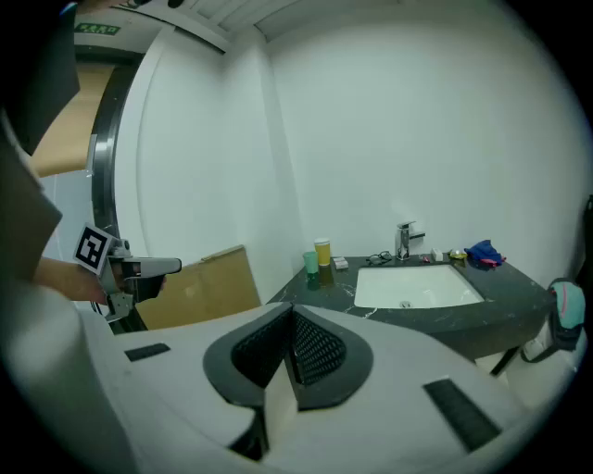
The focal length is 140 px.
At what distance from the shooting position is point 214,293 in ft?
2.045

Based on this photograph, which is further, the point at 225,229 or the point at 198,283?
the point at 225,229

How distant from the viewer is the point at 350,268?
628mm

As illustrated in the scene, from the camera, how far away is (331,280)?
1.850 feet

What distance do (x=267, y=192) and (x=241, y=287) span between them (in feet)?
1.846

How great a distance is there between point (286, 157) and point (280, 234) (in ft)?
1.463

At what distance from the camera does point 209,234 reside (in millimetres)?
679

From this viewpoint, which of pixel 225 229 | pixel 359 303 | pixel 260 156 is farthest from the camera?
pixel 225 229

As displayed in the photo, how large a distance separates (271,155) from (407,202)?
71.3cm

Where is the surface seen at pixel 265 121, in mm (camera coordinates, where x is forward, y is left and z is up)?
(616, 145, 611)

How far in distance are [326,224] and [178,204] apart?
2.540 feet

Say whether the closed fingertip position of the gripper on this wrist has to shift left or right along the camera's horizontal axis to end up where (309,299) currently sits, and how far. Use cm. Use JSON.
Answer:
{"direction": "right", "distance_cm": 6.8}

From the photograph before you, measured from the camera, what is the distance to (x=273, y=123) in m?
0.660

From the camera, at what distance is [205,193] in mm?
660

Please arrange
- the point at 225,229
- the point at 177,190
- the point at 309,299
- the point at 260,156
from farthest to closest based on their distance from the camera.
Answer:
the point at 225,229, the point at 260,156, the point at 177,190, the point at 309,299

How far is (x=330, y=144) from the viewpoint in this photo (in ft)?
2.197

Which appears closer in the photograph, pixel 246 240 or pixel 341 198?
pixel 341 198

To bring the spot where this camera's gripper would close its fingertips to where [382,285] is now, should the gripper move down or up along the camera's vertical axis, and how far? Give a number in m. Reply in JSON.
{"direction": "down", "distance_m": 0.133}

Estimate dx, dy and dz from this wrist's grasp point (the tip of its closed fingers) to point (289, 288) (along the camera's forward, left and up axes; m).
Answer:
(0.456, 0.006, -0.166)

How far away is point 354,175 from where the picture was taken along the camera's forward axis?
2.148ft

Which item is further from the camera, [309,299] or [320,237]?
[320,237]

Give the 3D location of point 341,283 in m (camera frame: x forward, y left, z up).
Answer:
(0.521, -0.193, -0.189)

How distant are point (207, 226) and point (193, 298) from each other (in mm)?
364

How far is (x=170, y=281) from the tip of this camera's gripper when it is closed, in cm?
62.7

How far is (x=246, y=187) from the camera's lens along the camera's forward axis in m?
0.747

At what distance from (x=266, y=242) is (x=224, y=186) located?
1.384 ft

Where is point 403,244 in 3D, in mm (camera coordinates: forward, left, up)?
(547, -512, -41)
